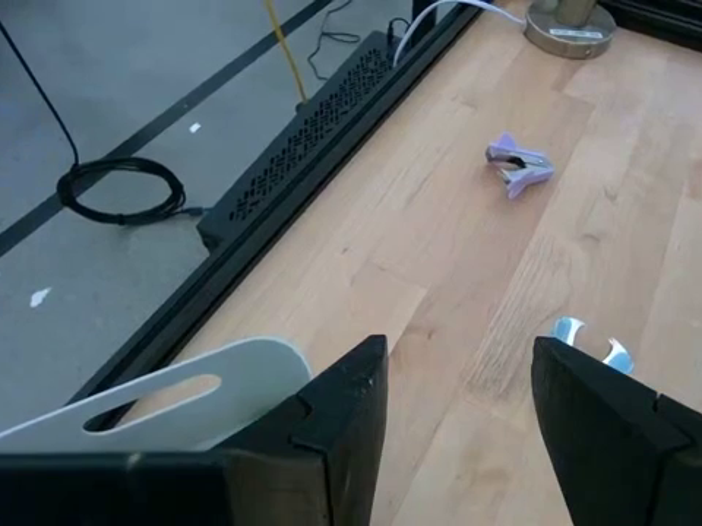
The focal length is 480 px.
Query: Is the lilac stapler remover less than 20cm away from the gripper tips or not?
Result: No
